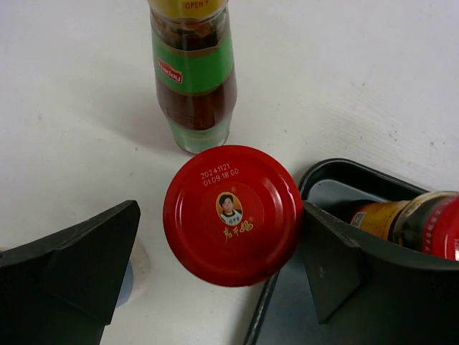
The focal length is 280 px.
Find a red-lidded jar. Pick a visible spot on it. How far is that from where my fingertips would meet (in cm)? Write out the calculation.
Where the fingertips would meet: at (215, 207), depth ≈ 14.9 cm
Red-lidded jar: at (233, 208), depth ≈ 12.5 cm
Forward = object depth - fingertip depth = 12.5 - 14.9 = -2.4 cm
Right of the fingertips ≈ 0.9 cm
Down from the fingertips ≈ -0.2 cm
Distance = √(forward² + right² + down²) = √((-2.4)² + 0.9² + (-0.2)²) = 2.6 cm
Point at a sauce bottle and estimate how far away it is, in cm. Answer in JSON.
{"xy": [196, 90], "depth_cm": 14.1}
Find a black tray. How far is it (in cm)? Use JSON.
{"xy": [284, 320], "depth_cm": 25.2}
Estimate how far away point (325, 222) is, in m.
0.108
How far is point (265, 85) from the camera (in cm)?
28.4
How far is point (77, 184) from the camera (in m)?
0.261
